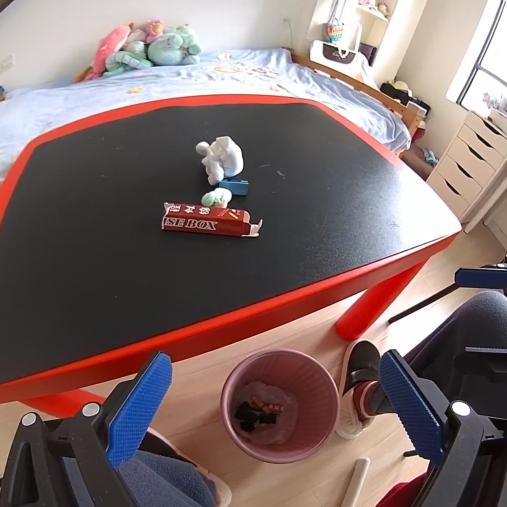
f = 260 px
Let me know the depth of the black table at (105,260). [inches] Leave out the unit.

7.5

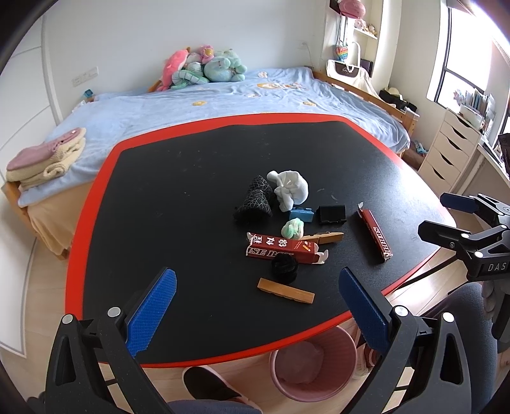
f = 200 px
Let me know the depth of the black fuzzy ball at (284,267). [inches] Leave out the unit.

7.7

